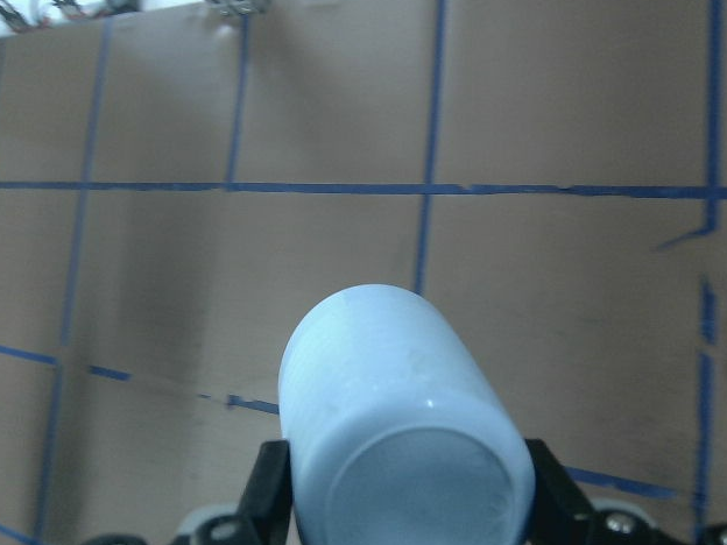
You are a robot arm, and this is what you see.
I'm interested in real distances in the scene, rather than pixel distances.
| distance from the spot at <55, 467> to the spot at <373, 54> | 646 millimeters |
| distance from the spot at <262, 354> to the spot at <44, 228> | 409 millimeters |
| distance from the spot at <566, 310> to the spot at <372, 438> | 383 millimeters |
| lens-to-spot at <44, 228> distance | 757 millimeters |
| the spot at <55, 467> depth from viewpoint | 697 millimeters |
